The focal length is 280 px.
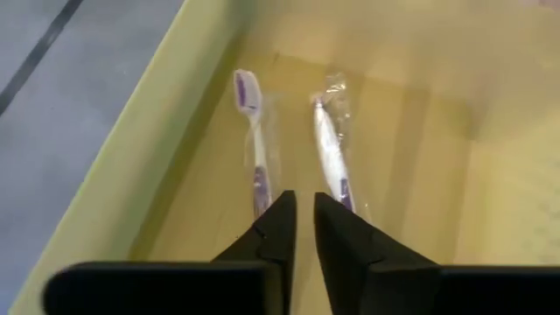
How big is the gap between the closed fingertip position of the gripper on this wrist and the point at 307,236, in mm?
65

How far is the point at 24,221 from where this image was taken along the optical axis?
0.185m

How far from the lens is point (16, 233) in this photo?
18.2 centimetres

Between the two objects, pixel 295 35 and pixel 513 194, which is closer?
pixel 513 194

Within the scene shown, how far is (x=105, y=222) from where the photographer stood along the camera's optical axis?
153mm

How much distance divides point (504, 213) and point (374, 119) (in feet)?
0.305

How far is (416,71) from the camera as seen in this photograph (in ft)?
0.629

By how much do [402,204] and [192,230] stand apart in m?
0.129

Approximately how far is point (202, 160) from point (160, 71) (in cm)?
6.2

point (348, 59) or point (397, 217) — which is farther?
point (348, 59)

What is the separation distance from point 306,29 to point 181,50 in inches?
3.34

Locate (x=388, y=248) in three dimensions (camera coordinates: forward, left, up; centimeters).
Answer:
(6.4, -2.4, -2.0)

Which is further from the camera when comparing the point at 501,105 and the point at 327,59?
the point at 327,59

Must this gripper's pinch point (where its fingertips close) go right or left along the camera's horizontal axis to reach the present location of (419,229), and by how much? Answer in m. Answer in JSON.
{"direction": "right", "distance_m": 0.070}

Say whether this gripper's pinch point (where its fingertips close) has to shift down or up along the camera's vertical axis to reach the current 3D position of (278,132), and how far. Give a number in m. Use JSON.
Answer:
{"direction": "up", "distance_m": 0.038}

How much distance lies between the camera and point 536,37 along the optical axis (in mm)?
137

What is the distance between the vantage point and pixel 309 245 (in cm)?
16.7

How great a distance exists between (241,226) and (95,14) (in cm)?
22.5

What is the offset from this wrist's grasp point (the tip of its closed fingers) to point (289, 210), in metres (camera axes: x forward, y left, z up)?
(-0.022, 0.008, 0.003)

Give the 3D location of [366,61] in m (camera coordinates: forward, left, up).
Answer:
(0.199, -0.059, 0.069)

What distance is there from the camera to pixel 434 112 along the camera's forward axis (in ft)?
0.622

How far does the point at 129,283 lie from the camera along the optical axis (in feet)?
0.113

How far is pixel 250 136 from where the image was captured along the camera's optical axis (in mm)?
192

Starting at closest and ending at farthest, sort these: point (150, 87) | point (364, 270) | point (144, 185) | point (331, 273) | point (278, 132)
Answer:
point (364, 270)
point (331, 273)
point (150, 87)
point (144, 185)
point (278, 132)

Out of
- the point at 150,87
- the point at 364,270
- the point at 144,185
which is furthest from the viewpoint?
the point at 144,185

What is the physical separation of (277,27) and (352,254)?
0.178 metres

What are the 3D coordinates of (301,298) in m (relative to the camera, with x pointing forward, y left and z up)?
(0.158, -0.011, -0.078)
